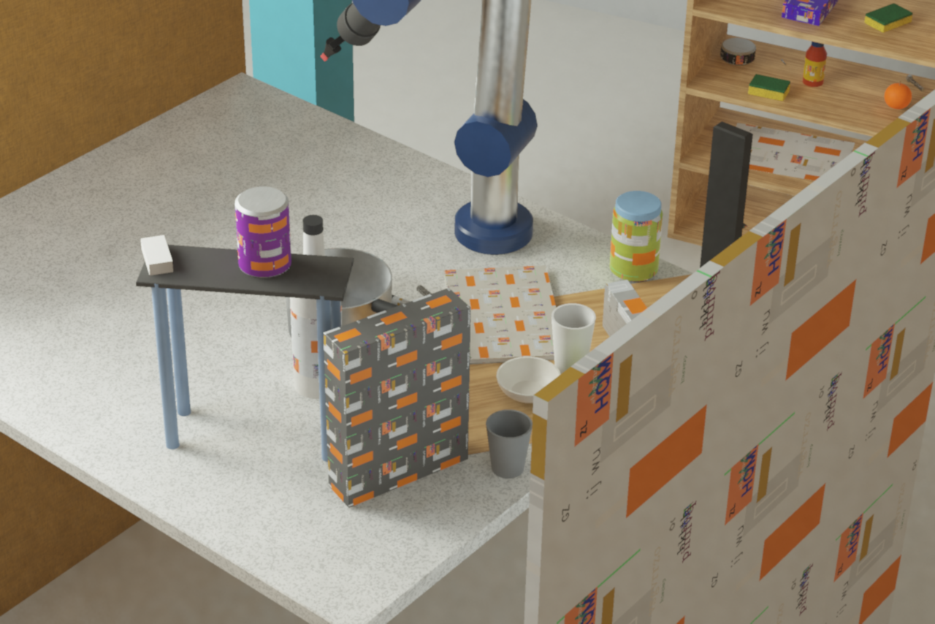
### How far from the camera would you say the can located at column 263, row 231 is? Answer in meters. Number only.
2.83

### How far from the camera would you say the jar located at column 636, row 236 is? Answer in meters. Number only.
3.35

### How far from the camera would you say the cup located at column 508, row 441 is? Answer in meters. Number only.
2.94

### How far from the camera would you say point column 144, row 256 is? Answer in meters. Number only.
2.90

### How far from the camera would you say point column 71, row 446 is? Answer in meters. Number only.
3.04

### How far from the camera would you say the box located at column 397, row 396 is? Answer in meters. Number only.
2.88

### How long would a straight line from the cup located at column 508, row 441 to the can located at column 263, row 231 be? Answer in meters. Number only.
0.46

